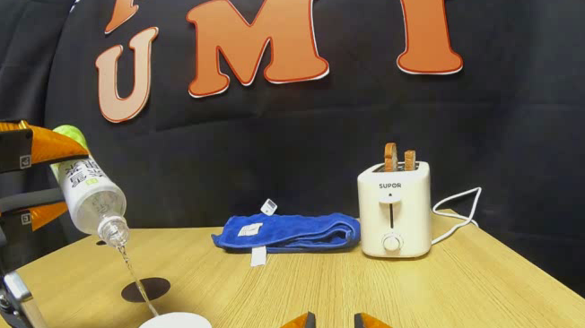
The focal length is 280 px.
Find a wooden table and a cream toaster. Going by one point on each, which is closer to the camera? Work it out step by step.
Wooden table: at (516, 327), depth ~ 22.7 cm
Cream toaster: at (394, 210), depth ~ 45.2 cm
Depths: 22.7 < 45.2
Closer to the camera: wooden table
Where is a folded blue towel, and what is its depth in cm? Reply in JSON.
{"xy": [289, 230], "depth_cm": 59.7}
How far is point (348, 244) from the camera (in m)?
0.538
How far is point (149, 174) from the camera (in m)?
0.729
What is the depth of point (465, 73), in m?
0.548
